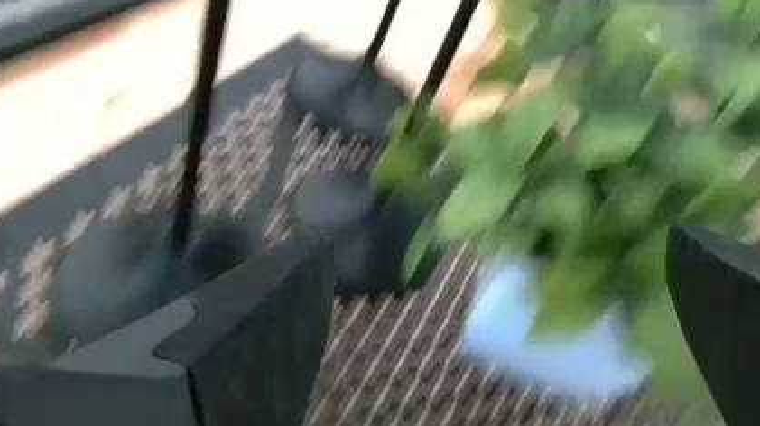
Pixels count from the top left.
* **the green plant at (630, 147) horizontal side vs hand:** right
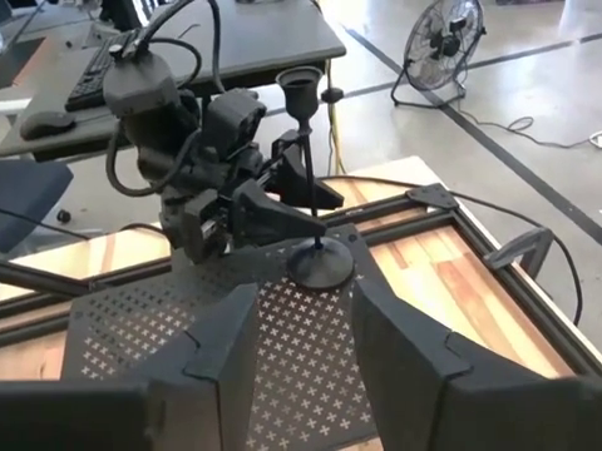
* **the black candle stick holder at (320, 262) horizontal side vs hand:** right
